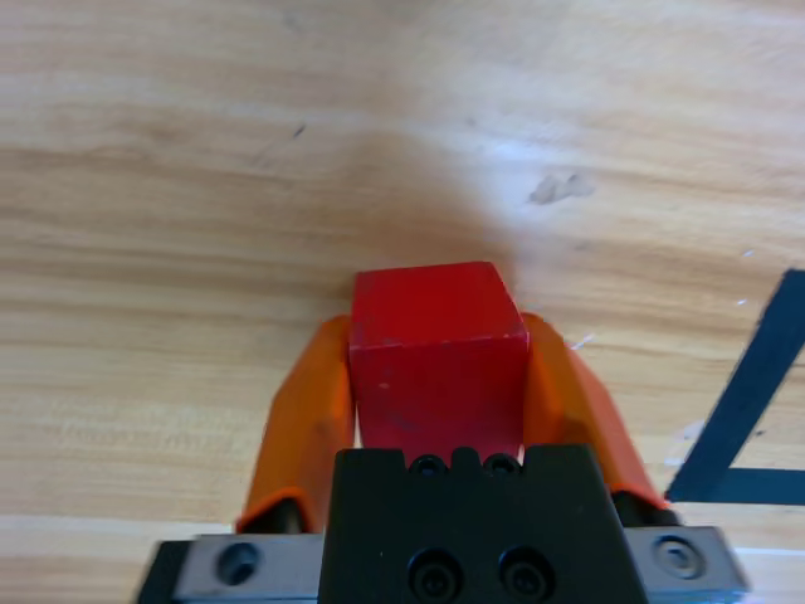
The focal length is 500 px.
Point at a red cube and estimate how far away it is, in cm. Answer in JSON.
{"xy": [437, 336], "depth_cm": 11.2}
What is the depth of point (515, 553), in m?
0.07
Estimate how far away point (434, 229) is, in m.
0.14
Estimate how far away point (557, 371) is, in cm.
10.9
